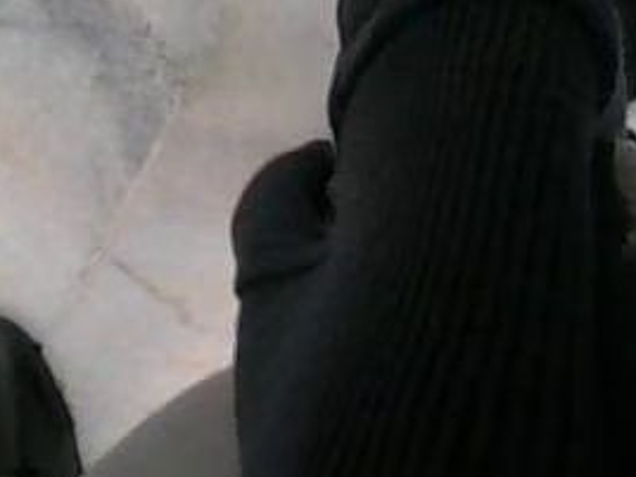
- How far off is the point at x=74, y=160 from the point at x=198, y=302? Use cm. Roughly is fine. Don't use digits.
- twelve centimetres
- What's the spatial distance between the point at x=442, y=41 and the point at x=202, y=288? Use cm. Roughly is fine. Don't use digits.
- fifty-eight centimetres
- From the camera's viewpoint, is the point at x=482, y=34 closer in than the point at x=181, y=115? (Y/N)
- Y
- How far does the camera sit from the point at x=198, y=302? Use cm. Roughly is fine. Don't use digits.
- sixty-five centimetres
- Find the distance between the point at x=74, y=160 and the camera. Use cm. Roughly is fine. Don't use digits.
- sixty-five centimetres
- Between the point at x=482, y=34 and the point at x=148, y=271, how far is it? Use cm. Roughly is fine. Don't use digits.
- fifty-nine centimetres
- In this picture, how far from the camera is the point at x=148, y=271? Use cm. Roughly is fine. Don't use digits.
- sixty-five centimetres
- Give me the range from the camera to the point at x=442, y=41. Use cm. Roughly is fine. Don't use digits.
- seven centimetres
